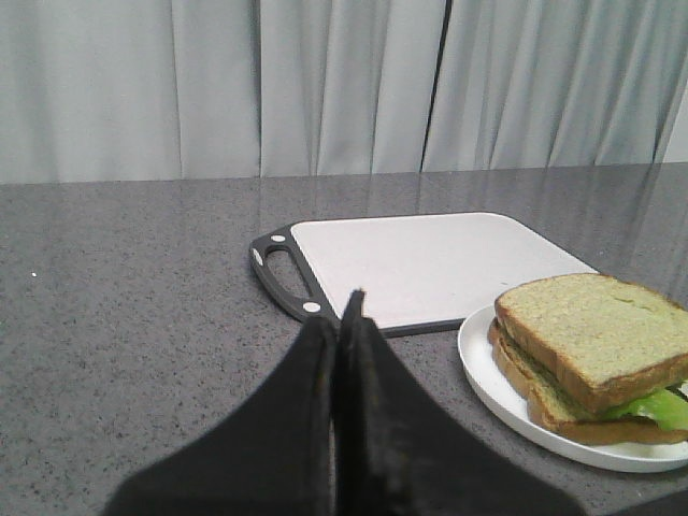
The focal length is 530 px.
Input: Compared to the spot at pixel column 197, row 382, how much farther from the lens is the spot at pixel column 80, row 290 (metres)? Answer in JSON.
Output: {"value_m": 0.100}
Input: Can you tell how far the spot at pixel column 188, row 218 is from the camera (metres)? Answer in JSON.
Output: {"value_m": 0.649}
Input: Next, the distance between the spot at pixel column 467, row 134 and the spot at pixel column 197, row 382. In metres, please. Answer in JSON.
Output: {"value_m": 0.700}
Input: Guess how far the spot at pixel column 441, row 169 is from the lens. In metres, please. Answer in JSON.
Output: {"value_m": 0.939}
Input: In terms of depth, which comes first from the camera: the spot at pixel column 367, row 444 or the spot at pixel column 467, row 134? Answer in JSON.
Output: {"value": "spot at pixel column 367, row 444"}
